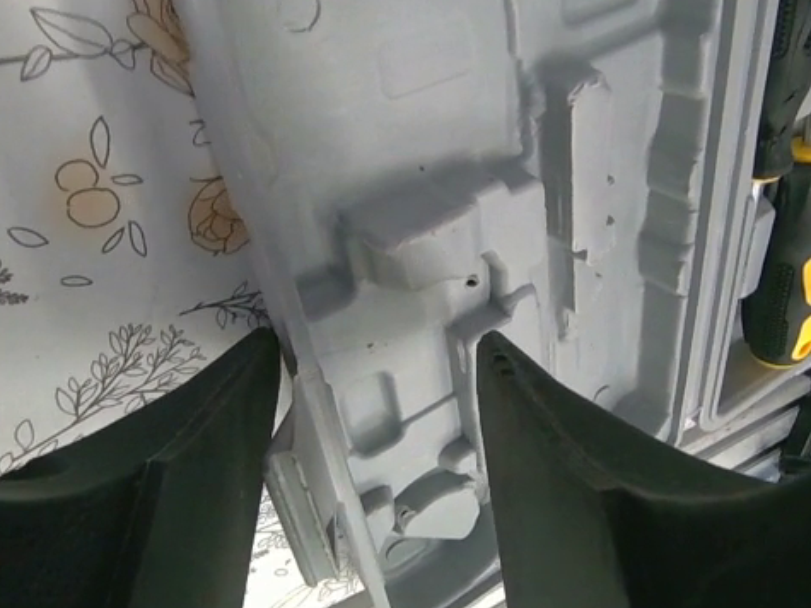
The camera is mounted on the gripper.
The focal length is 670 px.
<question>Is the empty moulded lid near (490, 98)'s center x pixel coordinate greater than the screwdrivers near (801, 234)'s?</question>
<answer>No.</answer>
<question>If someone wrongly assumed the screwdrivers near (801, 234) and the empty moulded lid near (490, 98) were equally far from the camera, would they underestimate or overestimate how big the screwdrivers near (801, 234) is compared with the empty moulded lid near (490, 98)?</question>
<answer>Underestimate.</answer>
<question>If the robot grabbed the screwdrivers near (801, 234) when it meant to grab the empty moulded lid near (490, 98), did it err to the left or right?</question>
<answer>Right.</answer>
